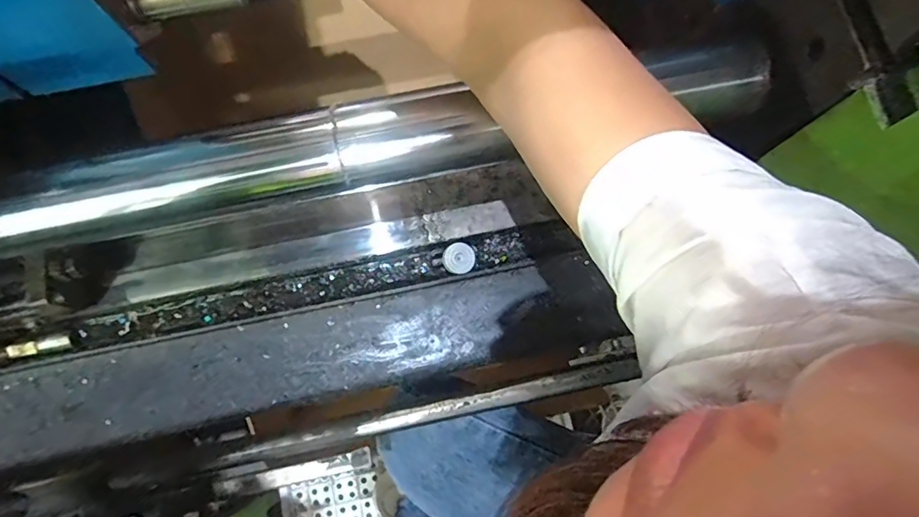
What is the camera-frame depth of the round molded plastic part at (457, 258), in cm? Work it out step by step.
Edge pixels: (441, 258), (476, 258)
Actual size across the line of sight ≈ 3.3 cm
Size in the image = 476 - 441 = 35 px
Focal length ≈ 510 px
Depth = focal length * actual size / size in the image = 510 * 3.3 / 35 = 48.1 cm
